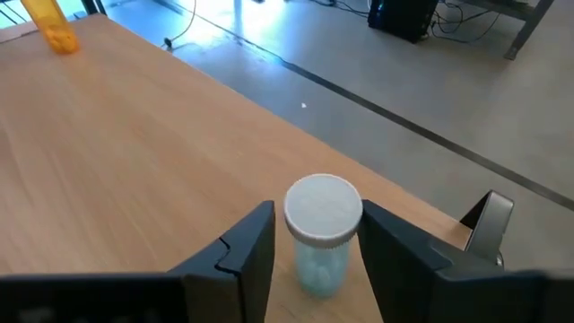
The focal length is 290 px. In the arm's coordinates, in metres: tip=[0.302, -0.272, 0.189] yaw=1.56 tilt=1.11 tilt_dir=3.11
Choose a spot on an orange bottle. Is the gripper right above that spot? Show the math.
Orange bottle: pixel (63, 30)
Spot straight below the gripper: (321, 211)
Offset right in the picture ~ -0.207 m
Offset up in the picture ~ 0.189 m
Picture right, in the arm's axes = (cos(yaw), sin(yaw)) = (cos(1.56), sin(1.56)) = (0.011, 1.000)
Picture up, in the arm's axes = (-sin(yaw), cos(yaw)) = (-1.000, 0.011)
Move = offset right * picture right + offset up * picture up = -0.207 * (0.011, 1.000) + 0.189 * (-1.000, 0.011) = (-0.191, -0.205) m
New position = tip + move = (0.302, -0.272) + (-0.191, -0.205) = (0.111, -0.477) m
Length of the move = sqrt((-0.191)**2 + (-0.205)**2) = 0.280 m
Lined up (within 0.02 m)? 0.280 >= 0.02, so no
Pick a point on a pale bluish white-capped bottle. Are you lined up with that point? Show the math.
Pale bluish white-capped bottle: pixel (324, 203)
Spot straight below the gripper: (321, 211)
Offset right in the picture ~ -0.001 m
Offset up in the picture ~ -0.006 m (measured in the arm's xy plane; from this camera angle, the point appears above the landing spot)
Picture right, in the arm's axes = (cos(yaw), sin(yaw)) = (cos(1.56), sin(1.56)) = (0.011, 1.000)
Picture up, in the arm's axes = (-sin(yaw), cos(yaw)) = (-1.000, 0.011)
Move = offset right * picture right + offset up * picture up = -0.001 * (0.011, 1.000) + (-0.006) * (-1.000, 0.011) = (0.006, -0.001) m
New position = tip + move = (0.302, -0.272) + (0.006, -0.001) = (0.308, -0.273) m
Length of the move = sqrt(0.006**2 + (-0.001)**2) = 0.006 m
Lined up (within 0.02 m)? 0.006 < 0.02, so yes
